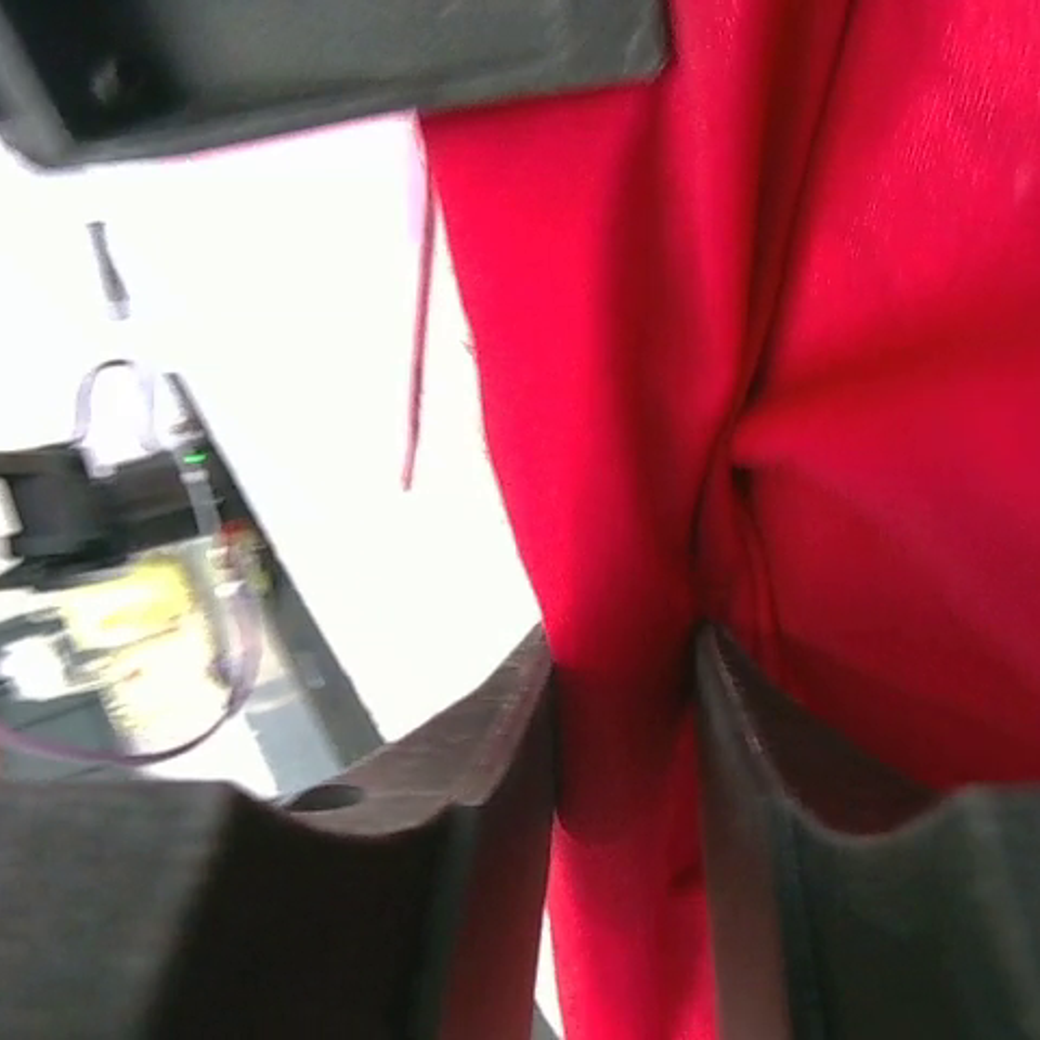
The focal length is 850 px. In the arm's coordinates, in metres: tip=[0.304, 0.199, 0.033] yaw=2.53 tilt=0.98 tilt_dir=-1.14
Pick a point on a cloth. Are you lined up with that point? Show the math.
Cloth: pixel (904, 345)
Going straight down, the gripper lands at: (661, 626)
Gap right in the picture ~ 0.039 m
Gap up in the picture ~ 0.056 m
Picture right, in the arm's axes = (cos(yaw), sin(yaw)) = (cos(2.53), sin(2.53)) = (-0.819, 0.574)
Picture up, in the arm's axes = (-sin(yaw), cos(yaw)) = (-0.574, -0.819)
Move = gap right * picture right + gap up * picture up = 0.039 * (-0.819, 0.574) + 0.056 * (-0.574, -0.819) = (-0.064, -0.023) m
Target = tip + move = (0.304, 0.199) + (-0.064, -0.023) = (0.240, 0.176) m
Length of the move = sqrt((-0.064)**2 + (-0.023)**2) = 0.068 m
Lined up (within 0.02 m)? 0.068 >= 0.02, so no
